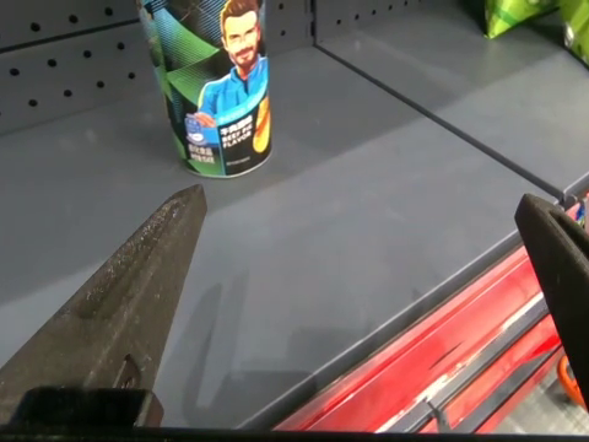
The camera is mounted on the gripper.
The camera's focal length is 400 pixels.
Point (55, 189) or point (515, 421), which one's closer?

point (55, 189)

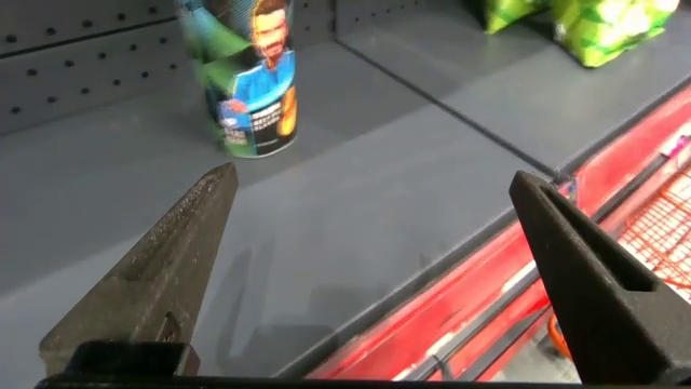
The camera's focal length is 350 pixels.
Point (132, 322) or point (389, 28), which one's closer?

point (132, 322)

